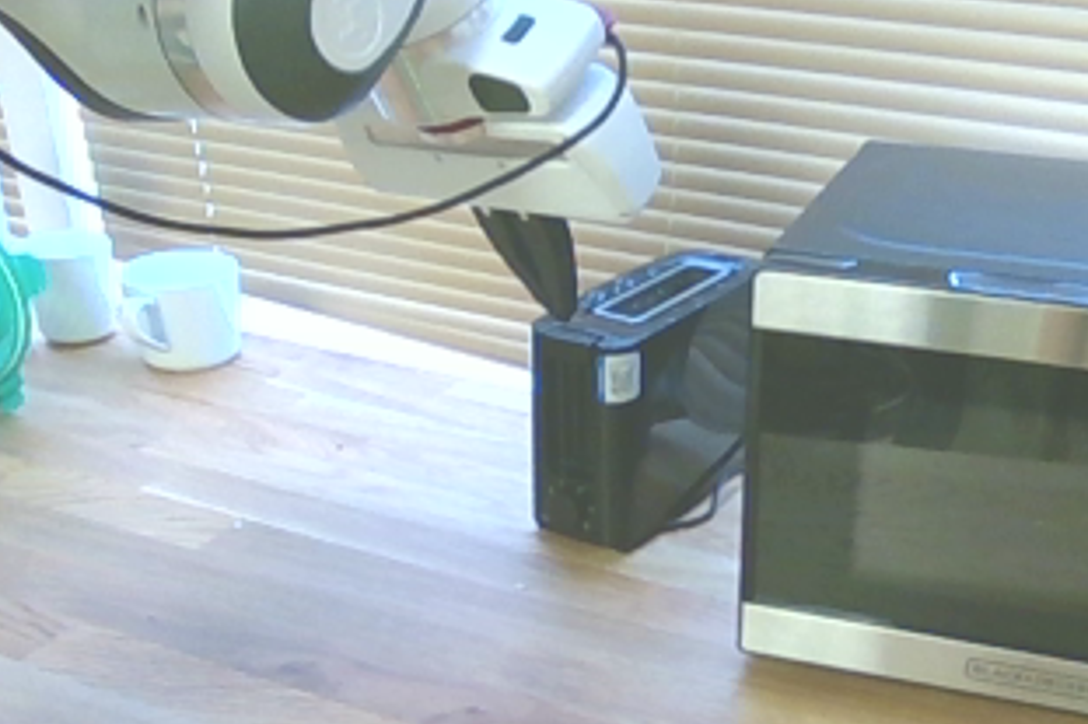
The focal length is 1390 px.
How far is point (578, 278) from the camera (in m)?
0.84
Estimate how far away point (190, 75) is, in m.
0.59
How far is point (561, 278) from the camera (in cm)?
82.2
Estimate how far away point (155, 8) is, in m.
0.58
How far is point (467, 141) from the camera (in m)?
0.75
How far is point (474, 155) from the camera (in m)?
0.75
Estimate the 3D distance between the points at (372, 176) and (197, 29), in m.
0.24
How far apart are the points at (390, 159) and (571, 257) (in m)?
0.12
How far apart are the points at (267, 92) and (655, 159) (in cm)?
21.5
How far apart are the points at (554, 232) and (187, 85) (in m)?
0.24
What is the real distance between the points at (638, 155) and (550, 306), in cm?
15.7
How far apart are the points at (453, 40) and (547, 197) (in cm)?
10.4
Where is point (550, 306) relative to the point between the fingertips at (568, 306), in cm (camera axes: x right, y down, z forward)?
-1.0, 0.2, -1.0
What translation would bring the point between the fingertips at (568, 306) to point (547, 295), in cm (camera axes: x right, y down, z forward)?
-1.1, -0.3, -1.8
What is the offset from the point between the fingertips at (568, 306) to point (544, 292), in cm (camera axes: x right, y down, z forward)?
-1.3, -0.5, -2.0
